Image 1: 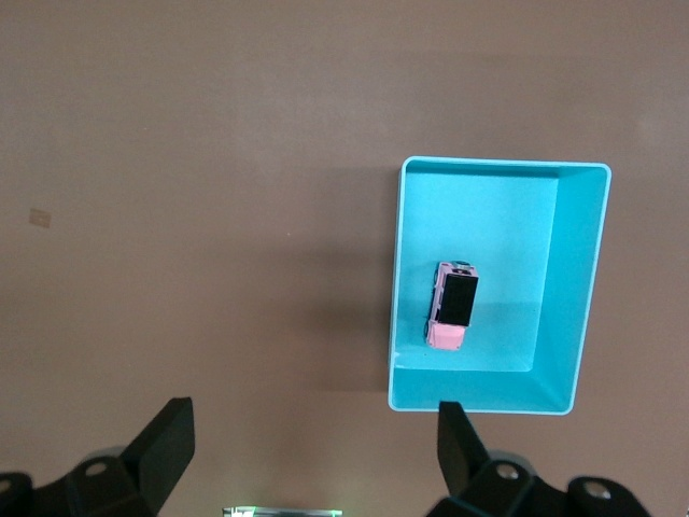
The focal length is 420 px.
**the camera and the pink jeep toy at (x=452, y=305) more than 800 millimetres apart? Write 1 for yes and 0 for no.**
0

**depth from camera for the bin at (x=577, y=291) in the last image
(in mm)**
about 524 millimetres

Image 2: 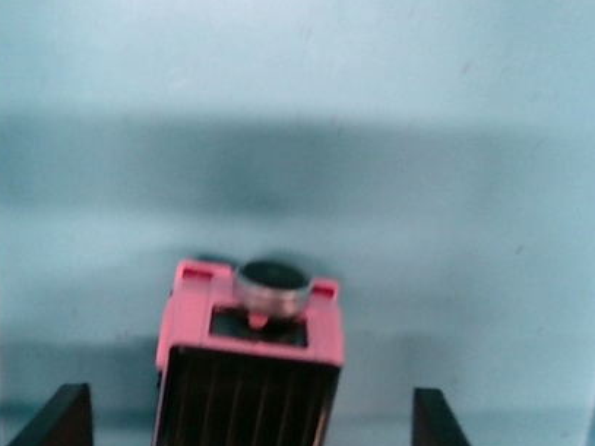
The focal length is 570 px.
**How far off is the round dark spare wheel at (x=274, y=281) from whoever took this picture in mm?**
about 165 millimetres

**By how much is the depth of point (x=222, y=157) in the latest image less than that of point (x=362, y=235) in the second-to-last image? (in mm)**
414 millimetres

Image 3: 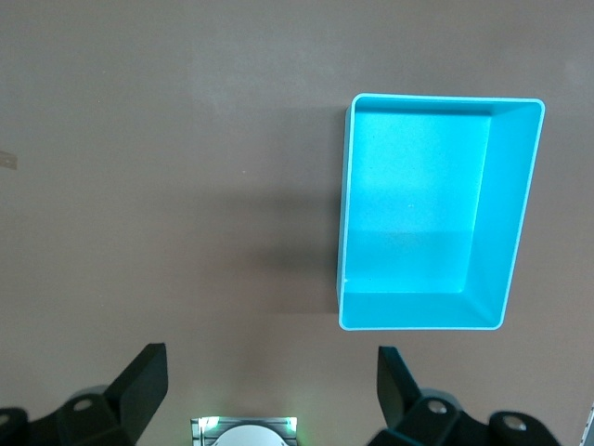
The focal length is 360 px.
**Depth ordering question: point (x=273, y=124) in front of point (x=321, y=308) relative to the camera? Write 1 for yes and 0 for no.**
1

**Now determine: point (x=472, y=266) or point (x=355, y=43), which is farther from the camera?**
point (x=472, y=266)

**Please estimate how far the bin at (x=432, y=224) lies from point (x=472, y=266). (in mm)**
about 99 millimetres

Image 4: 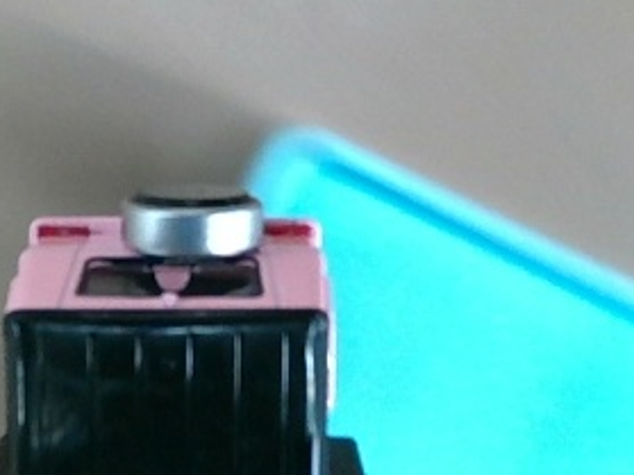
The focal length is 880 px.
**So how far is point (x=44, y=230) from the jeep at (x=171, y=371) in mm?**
about 40 millimetres

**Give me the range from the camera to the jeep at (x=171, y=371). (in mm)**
about 120 millimetres

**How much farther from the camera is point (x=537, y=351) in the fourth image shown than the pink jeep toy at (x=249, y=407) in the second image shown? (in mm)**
220 millimetres

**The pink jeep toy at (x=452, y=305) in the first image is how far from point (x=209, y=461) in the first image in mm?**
about 462 millimetres

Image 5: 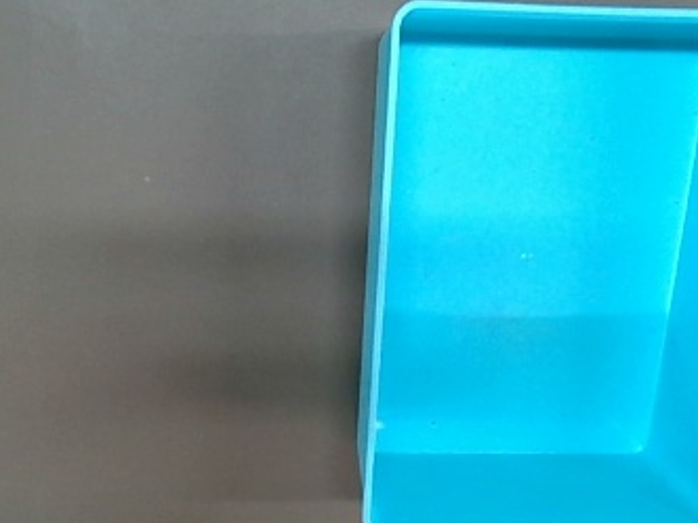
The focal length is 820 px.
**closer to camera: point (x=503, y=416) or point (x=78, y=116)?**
point (x=78, y=116)

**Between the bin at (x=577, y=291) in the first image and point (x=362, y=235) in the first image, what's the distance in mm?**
about 288 millimetres

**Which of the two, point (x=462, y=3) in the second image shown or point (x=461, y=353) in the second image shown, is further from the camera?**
point (x=461, y=353) in the second image shown

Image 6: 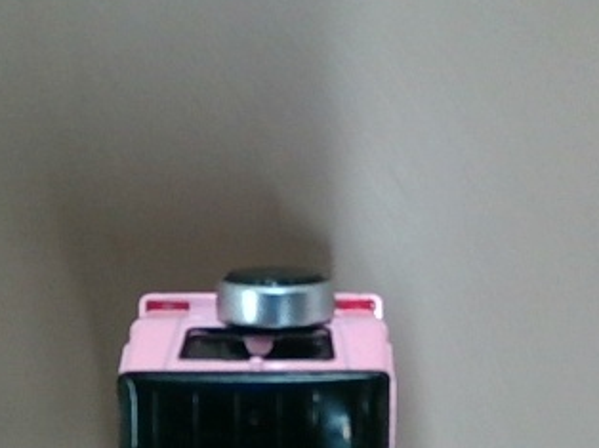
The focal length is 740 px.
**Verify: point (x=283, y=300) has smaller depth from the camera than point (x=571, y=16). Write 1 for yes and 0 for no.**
1

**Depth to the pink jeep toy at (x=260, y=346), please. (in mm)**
about 125 millimetres

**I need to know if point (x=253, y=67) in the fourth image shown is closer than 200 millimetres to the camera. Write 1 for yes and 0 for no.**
0

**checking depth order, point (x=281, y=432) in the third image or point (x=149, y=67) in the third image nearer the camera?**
point (x=149, y=67) in the third image

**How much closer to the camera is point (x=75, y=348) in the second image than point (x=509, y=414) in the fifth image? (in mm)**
418 millimetres

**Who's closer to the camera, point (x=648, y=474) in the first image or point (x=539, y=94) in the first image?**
point (x=539, y=94) in the first image

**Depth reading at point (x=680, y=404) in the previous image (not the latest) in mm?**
about 589 millimetres

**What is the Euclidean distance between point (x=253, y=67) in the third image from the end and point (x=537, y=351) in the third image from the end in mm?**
about 162 millimetres

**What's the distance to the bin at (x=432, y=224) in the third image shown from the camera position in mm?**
about 578 millimetres

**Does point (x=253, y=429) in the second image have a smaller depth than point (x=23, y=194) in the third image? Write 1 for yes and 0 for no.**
1

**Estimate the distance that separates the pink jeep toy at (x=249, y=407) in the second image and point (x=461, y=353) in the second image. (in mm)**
about 92 millimetres

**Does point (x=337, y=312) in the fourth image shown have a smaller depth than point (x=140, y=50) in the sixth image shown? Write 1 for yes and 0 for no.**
0

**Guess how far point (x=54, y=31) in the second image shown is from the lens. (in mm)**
about 159 millimetres

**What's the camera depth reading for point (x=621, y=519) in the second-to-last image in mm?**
about 537 millimetres

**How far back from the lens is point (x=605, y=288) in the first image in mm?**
about 603 millimetres

